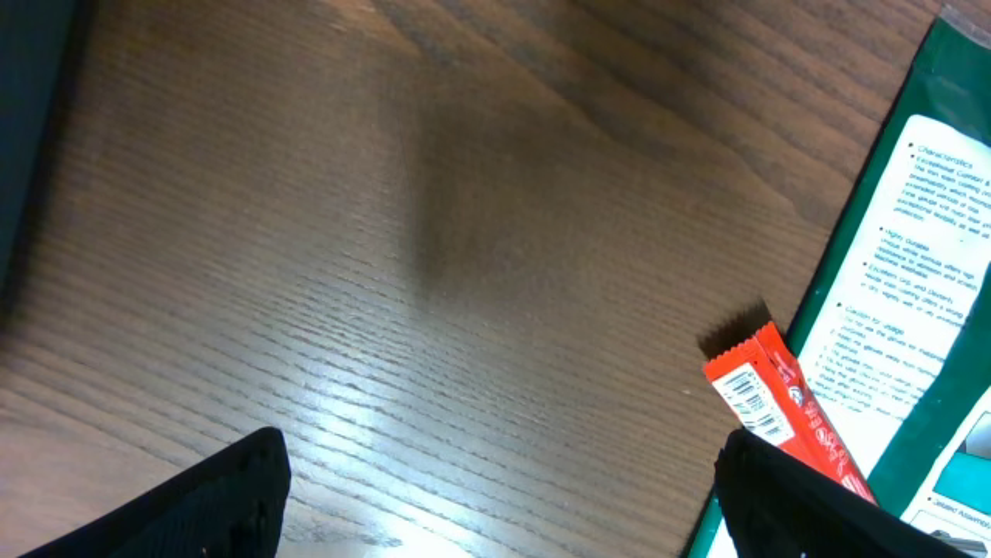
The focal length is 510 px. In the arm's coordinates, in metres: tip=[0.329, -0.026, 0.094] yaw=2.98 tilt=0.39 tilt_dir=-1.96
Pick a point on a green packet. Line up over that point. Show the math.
Green packet: pixel (889, 335)
Spot straight below the gripper: (473, 345)
Error right in the picture ≈ 0.162 m
Error up in the picture ≈ 0.006 m
Picture right, in the arm's axes = (cos(yaw), sin(yaw)) = (cos(2.98), sin(2.98)) = (-0.987, 0.161)
Picture up, in the arm's axes = (-sin(yaw), cos(yaw)) = (-0.161, -0.987)
Move = error right · picture right + error up · picture up = 0.162 · (-0.987, 0.161) + 0.006 · (-0.161, -0.987) = (-0.161, 0.020) m
Target = tip + move = (0.329, -0.026) + (-0.161, 0.020) = (0.168, -0.006) m
Length of the move = √((-0.161)² + 0.020²) = 0.162 m
Lined up before moving (within 0.02 m)? 0.162 ≥ 0.02, so no
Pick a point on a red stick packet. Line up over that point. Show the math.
Red stick packet: pixel (754, 377)
Spot straight below the gripper: (473, 345)
Error right in the picture ≈ 0.107 m
Error up in the picture ≈ -0.010 m
Picture right, in the arm's axes = (cos(yaw), sin(yaw)) = (cos(2.98), sin(2.98)) = (-0.987, 0.161)
Picture up, in the arm's axes = (-sin(yaw), cos(yaw)) = (-0.161, -0.987)
Move = error right · picture right + error up · picture up = 0.107 · (-0.987, 0.161) + (-0.010) · (-0.161, -0.987) = (-0.104, 0.027) m
Target = tip + move = (0.329, -0.026) + (-0.104, 0.027) = (0.225, 0.001) m
Length of the move = √((-0.104)² + 0.027²) = 0.107 m
Lined up before moving (within 0.02 m)? 0.107 ≥ 0.02, so no
